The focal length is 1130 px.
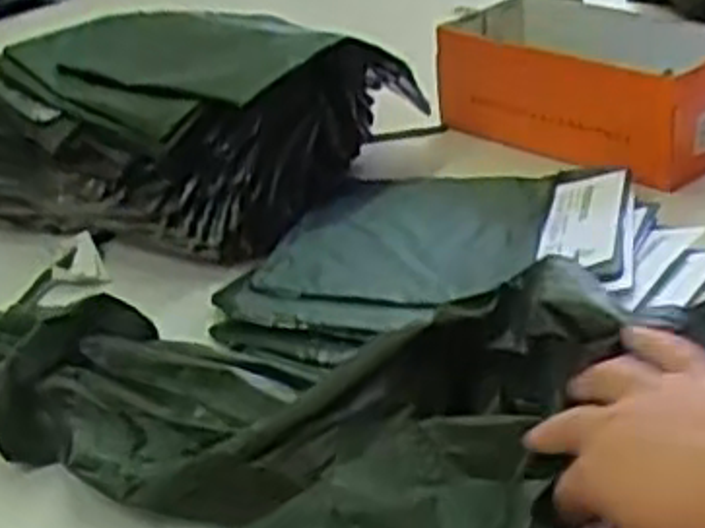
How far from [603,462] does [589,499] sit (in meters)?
0.021

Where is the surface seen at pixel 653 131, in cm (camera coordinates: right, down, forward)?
(30.6, -13.5, 114.9)

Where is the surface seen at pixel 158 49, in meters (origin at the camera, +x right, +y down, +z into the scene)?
(-0.187, -0.207, 1.083)

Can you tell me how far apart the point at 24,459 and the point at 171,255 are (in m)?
0.288

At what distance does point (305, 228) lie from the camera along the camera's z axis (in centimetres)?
99.0

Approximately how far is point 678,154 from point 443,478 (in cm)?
67.8

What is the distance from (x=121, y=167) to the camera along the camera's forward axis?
3.209ft

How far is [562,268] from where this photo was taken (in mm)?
649

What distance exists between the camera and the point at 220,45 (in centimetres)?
105.9

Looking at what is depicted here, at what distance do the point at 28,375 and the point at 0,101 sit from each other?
379 mm

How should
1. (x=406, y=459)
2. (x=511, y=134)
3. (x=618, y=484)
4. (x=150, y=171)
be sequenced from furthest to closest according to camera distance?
(x=511, y=134) > (x=150, y=171) > (x=406, y=459) > (x=618, y=484)

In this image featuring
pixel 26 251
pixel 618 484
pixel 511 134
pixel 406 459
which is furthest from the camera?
pixel 511 134

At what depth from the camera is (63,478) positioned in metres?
0.748

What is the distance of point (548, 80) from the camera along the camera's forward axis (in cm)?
111.6

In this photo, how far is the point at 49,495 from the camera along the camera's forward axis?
744 millimetres

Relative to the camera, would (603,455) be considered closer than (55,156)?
Yes

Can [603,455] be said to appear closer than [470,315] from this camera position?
Yes

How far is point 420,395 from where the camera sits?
665 mm

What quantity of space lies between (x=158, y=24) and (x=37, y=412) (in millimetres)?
456

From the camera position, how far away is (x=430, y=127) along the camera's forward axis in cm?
124.5

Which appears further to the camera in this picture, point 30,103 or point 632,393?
point 30,103

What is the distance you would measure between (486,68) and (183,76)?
30.5 centimetres

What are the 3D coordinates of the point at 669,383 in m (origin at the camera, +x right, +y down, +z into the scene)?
(0.136, 0.051, 0.486)
